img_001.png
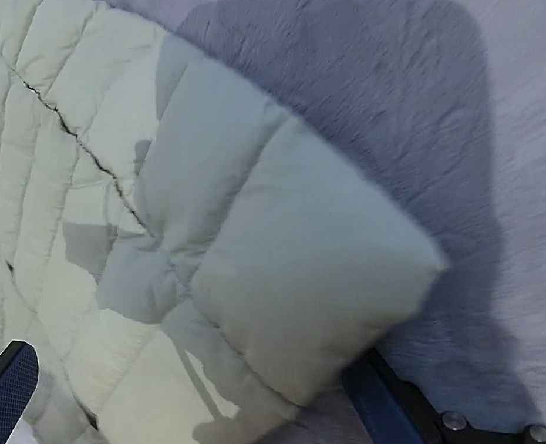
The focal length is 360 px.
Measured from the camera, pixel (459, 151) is 3.6 inches away.
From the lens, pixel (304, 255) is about 3.5 inches away.
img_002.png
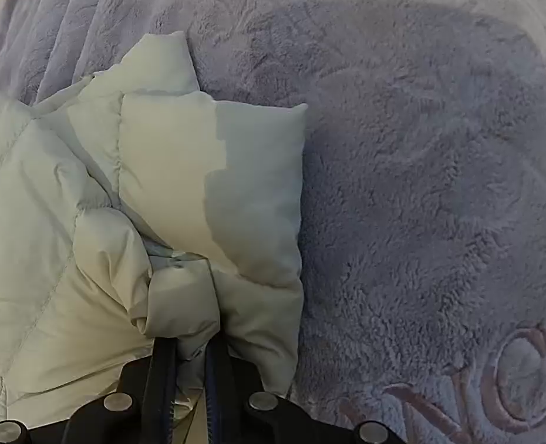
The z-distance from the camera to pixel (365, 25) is 4.1 inches.
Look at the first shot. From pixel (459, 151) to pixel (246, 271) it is 2.7 inches.
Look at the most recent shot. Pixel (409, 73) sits 3.9 inches from the camera.
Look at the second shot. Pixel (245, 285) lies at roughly 4.4 inches from the camera.
